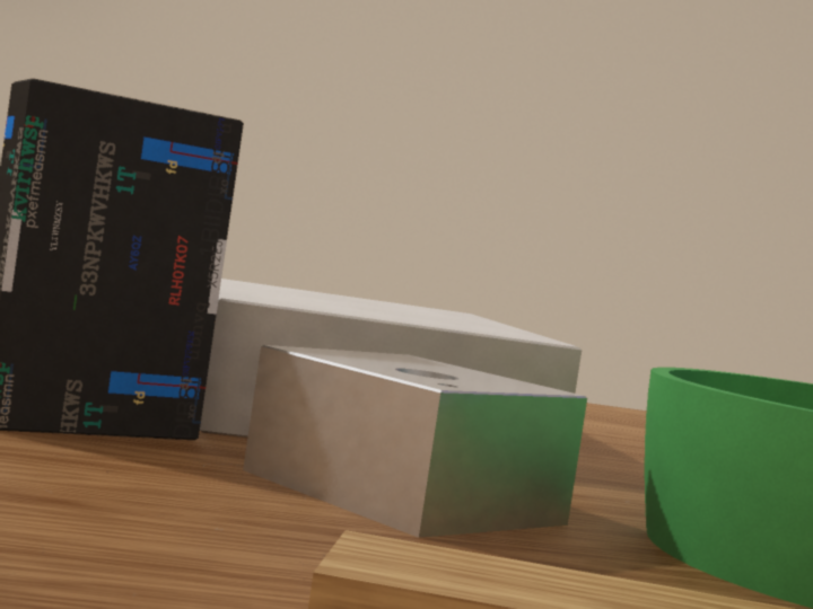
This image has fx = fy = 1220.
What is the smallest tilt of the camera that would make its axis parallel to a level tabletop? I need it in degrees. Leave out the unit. 2
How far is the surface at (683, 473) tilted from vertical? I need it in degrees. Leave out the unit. 8
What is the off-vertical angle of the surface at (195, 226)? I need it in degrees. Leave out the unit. 0
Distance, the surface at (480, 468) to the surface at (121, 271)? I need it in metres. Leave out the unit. 0.12
